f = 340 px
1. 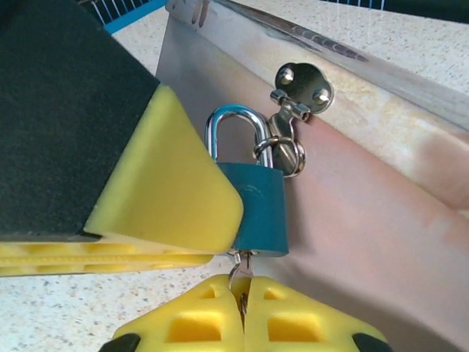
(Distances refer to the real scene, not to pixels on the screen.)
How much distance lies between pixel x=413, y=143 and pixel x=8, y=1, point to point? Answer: Somewhere around 3.6 inches.
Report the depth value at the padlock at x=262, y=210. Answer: Its depth is about 3.6 inches.
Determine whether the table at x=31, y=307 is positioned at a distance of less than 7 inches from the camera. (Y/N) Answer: N
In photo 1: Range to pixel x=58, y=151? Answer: That's 2.3 inches.
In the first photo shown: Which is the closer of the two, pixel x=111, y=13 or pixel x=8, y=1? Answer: Pixel x=8, y=1.
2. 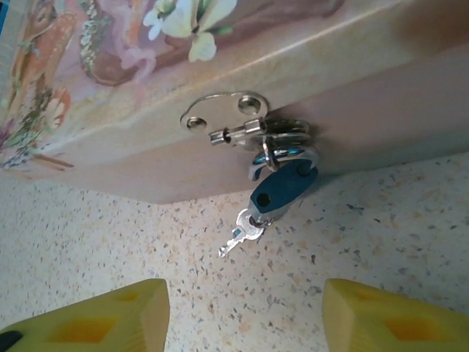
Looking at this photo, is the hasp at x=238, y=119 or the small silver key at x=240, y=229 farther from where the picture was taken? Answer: The small silver key sits farther back.
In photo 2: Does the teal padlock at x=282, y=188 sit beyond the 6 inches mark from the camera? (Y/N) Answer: N
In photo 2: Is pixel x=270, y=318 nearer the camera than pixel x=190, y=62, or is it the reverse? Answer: Closer: pixel x=190, y=62
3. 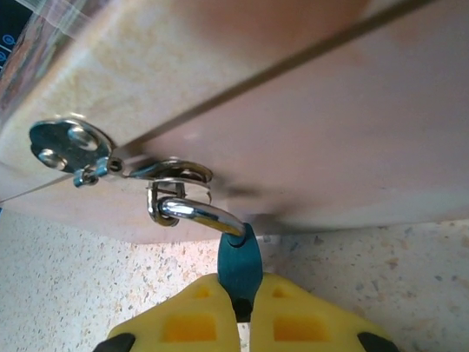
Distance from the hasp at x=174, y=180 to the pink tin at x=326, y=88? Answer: 1.5 inches
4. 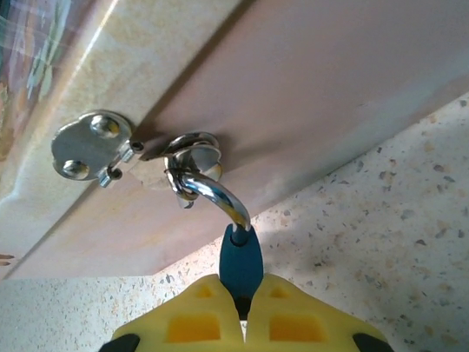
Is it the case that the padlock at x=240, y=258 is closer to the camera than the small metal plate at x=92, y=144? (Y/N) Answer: N
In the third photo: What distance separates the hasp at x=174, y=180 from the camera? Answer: Estimated at 2.8 inches.
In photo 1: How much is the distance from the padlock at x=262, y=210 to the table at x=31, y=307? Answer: Close to 9.9 inches.
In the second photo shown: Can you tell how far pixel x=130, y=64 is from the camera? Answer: Its depth is about 3.6 inches.
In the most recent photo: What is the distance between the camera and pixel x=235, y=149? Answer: Its depth is about 3.4 inches.
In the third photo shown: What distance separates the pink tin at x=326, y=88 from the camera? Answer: Its depth is about 1.9 inches.
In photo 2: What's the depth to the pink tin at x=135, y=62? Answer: About 3.6 inches.
